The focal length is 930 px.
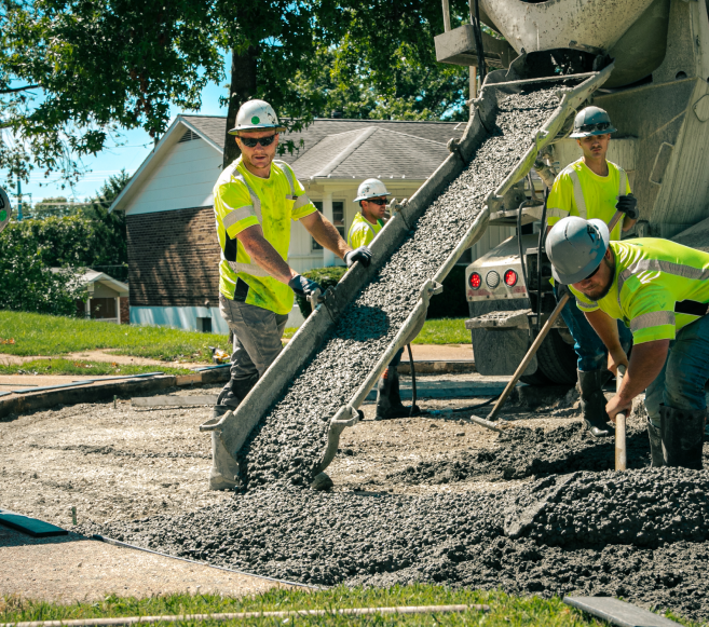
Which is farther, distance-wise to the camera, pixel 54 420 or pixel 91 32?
pixel 91 32

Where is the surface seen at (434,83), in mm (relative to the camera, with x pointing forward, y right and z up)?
(42097, 3598, 10331)

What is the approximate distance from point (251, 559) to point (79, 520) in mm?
1279

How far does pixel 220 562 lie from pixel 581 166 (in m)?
3.89

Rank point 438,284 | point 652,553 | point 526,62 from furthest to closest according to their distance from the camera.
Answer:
point 526,62
point 438,284
point 652,553

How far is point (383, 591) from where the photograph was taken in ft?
11.5

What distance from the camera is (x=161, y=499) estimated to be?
547 centimetres

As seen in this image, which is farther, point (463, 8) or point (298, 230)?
point (298, 230)

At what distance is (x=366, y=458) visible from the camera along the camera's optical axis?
6.69 m

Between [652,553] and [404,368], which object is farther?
[404,368]

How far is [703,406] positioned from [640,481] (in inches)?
40.6

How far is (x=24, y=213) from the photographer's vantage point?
6561 cm

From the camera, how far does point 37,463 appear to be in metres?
6.61

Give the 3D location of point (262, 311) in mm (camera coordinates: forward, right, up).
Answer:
(6149, -600, 13)

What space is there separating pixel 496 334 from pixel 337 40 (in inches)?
206

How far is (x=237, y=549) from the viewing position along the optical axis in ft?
14.1

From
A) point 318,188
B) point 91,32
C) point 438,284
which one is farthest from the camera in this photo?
point 318,188

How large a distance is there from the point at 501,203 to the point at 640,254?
2.13 meters

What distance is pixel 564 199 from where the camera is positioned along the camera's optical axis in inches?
260

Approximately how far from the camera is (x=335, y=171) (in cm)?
2322

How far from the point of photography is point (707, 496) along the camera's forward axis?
4.05 meters

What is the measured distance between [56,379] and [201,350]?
3.77m

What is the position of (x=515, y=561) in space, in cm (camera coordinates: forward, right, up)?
(386, 67, -103)
